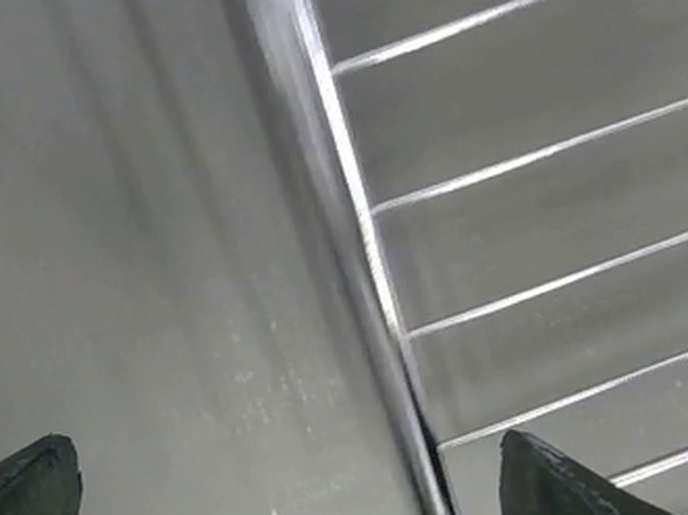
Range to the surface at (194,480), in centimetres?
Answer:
I'd estimate 20.8 centimetres.
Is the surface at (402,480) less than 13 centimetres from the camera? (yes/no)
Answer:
no
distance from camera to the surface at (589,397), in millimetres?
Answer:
It's 227 millimetres away.
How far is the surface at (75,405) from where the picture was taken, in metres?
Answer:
Somewhere near 0.196 metres.
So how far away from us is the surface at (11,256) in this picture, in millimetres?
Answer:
183 millimetres.
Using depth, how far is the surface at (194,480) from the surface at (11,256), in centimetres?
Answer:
I'd say 7.5 centimetres.
